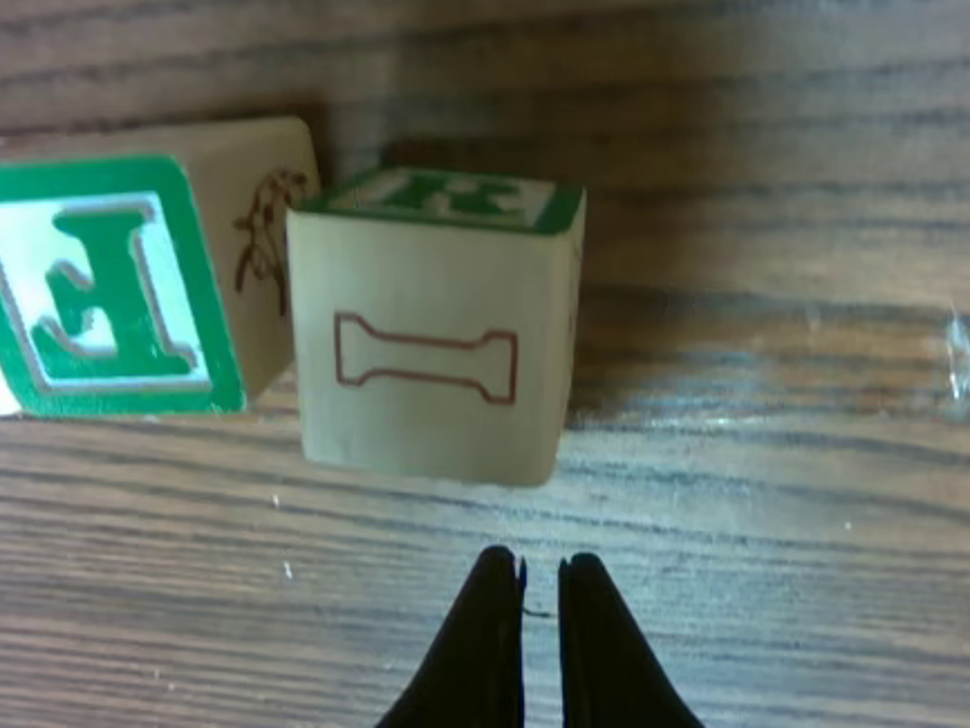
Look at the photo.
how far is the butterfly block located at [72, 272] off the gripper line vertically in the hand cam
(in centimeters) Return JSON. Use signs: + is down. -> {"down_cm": -4.3}
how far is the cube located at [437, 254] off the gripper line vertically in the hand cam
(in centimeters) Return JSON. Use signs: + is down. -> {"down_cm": -4.6}
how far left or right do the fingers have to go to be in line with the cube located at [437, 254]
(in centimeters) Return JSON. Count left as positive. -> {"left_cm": 1.3}
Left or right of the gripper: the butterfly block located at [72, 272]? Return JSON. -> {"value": "left"}
